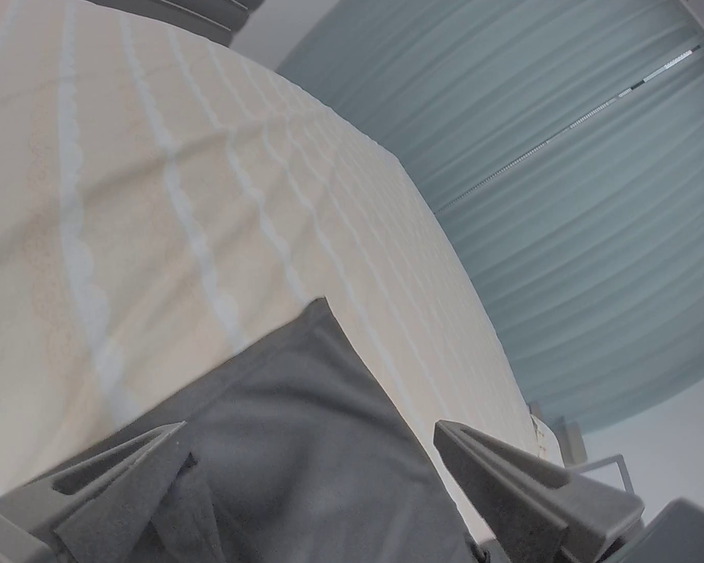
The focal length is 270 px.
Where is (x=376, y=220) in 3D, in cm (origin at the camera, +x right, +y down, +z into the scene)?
(4.5, -11.0, 47.8)

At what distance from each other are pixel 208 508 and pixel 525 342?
173.5 centimetres

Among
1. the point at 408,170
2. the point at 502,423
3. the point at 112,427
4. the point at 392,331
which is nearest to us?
the point at 112,427

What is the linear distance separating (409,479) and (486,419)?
1.237ft

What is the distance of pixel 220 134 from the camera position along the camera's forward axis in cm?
22.9

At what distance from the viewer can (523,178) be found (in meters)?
1.273

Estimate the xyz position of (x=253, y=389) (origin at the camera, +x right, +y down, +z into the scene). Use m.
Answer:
(-0.056, 0.062, 0.138)

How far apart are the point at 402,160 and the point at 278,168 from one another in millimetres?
1433

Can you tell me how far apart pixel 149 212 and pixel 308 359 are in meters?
0.148

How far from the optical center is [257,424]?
0.423 ft

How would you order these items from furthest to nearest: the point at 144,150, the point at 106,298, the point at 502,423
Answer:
the point at 502,423
the point at 144,150
the point at 106,298

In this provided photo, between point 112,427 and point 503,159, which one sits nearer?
point 112,427

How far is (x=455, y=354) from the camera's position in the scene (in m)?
0.490

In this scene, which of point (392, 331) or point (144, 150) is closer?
point (144, 150)

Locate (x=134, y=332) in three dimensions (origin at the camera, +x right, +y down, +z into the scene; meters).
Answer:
(-0.108, 0.024, 0.104)

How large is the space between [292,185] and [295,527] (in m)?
0.315

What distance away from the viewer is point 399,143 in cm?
152.4

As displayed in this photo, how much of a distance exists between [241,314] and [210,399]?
2.46 inches

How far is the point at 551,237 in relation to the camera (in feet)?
4.154

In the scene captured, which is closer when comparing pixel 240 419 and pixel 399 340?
pixel 240 419

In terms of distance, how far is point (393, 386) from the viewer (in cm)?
27.0

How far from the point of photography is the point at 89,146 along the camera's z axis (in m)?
0.114

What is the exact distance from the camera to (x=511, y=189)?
1314mm
